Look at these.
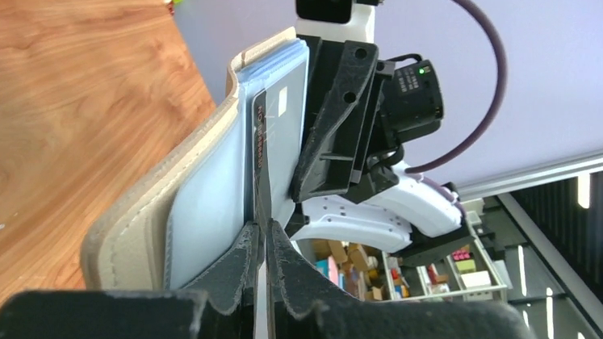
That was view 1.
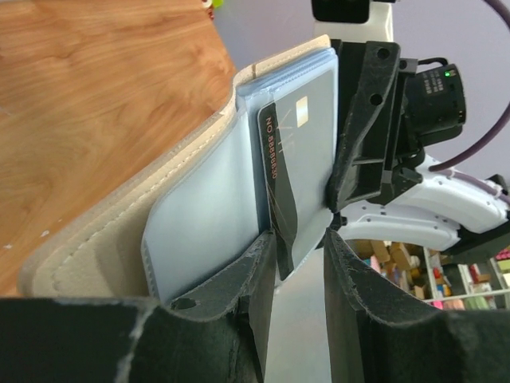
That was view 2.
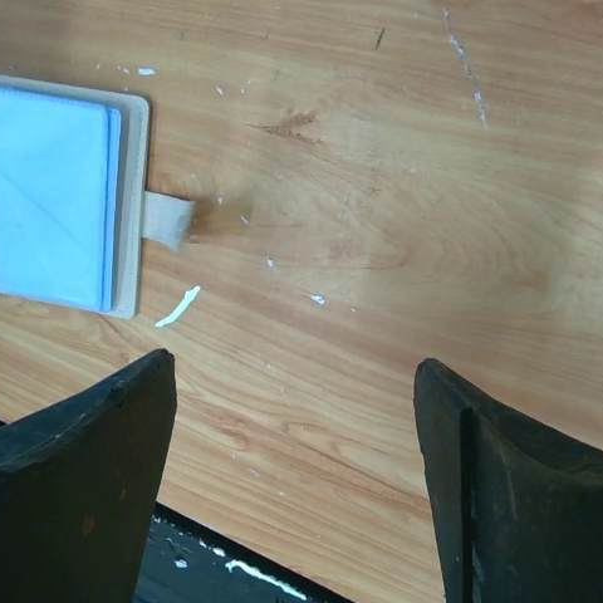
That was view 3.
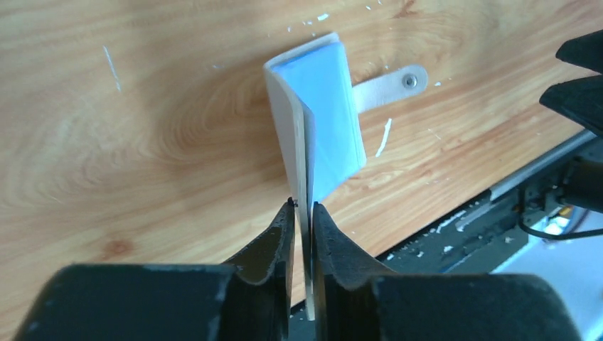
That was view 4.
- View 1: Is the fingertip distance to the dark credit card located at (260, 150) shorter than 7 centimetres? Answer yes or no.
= Yes.
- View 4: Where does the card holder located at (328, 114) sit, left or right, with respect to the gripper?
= right
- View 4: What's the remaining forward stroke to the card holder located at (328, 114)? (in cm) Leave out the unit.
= 7.5
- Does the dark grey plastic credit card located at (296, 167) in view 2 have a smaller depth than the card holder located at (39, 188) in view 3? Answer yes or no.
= Yes.
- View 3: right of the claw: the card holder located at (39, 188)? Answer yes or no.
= No.
